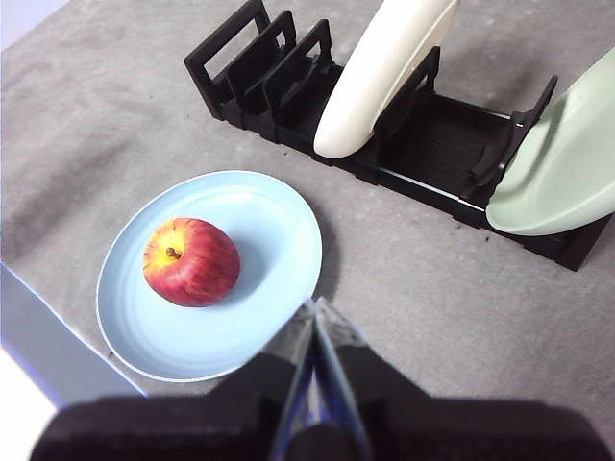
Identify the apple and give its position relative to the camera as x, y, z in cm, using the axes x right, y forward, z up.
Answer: (-9.4, 32.8, -2.3)
